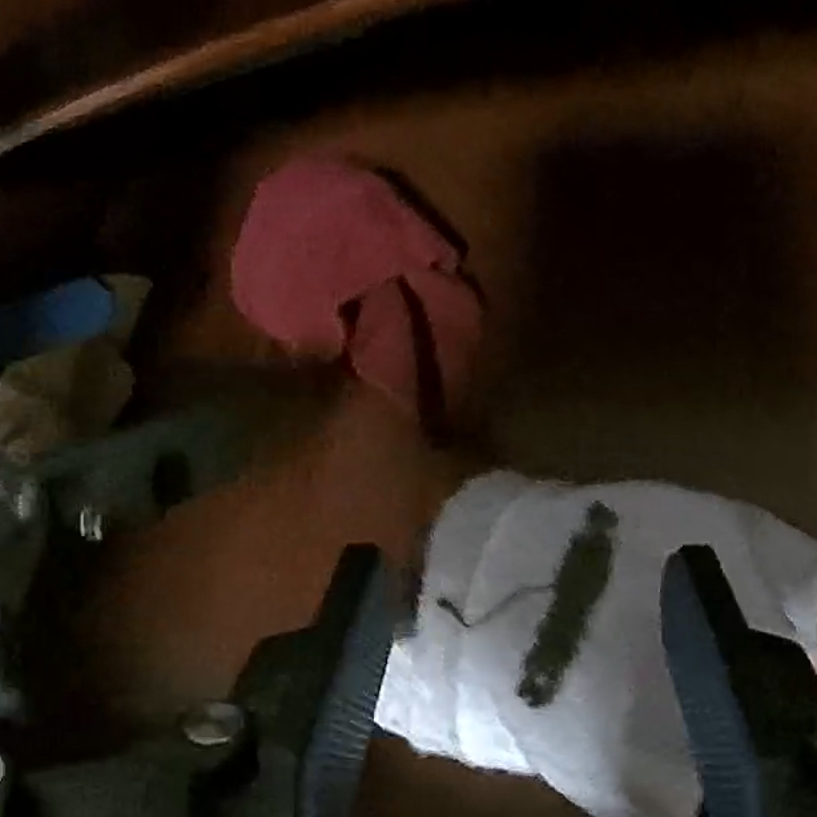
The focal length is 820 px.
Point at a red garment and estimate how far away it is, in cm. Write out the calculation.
Location: (338, 272)
Edge pixels: (323, 358), (406, 200)
Span in pixels = sqrt((406 - 323)^2 + (358 - 200)^2) = 178 px
Real span: about 5.6 cm
Distance from the camera = focal length * real span / span in pixels = 820 * 5.6 / 178 = 25.8 cm
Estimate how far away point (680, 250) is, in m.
0.206
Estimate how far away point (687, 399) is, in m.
0.195
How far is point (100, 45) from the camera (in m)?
0.138
